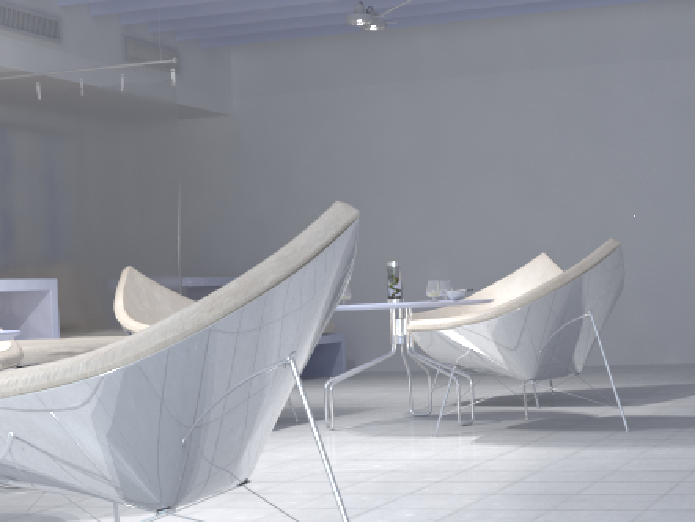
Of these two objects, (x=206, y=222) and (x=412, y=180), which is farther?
(x=206, y=222)

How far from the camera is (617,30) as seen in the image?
9.70m

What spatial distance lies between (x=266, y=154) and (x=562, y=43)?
245 centimetres

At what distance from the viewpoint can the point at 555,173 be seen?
9877mm

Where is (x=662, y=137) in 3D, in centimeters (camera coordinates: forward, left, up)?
(956, -219, 86)

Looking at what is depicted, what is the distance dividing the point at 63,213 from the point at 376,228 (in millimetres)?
2716

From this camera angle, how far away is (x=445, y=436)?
5551mm

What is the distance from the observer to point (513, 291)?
287 inches

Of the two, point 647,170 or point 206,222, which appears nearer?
point 647,170

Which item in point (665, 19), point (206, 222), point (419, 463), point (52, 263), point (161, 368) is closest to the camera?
point (161, 368)

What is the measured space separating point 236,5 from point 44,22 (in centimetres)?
122

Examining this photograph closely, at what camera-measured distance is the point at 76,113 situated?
8.44 metres

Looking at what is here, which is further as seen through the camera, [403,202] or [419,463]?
[403,202]

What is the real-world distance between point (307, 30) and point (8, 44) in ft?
7.97

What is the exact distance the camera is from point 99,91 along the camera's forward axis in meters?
8.36

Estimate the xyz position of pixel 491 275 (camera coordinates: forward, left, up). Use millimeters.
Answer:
(10070, -1044, -108)

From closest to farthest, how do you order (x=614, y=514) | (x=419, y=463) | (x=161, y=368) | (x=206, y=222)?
(x=161, y=368) → (x=614, y=514) → (x=419, y=463) → (x=206, y=222)

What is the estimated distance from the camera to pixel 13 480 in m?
2.57

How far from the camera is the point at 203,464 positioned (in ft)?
8.42

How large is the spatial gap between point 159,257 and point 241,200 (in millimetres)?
2758

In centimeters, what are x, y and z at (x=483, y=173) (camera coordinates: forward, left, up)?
(1010, -99, 63)

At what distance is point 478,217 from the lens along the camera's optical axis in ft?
33.2

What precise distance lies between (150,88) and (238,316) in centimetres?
597
